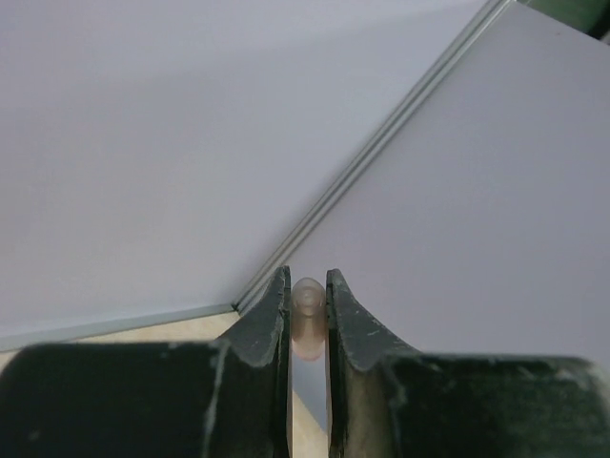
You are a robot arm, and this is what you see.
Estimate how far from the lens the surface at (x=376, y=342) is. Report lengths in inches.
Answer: 3.1 in
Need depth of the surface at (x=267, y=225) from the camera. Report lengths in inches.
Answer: 32.1 in
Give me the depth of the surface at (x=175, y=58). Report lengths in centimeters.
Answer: 41.0 cm
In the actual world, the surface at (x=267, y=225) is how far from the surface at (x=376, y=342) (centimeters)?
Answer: 74.5 cm
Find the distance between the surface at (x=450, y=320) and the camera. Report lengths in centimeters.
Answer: 76.4 cm
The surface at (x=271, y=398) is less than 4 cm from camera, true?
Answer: nope
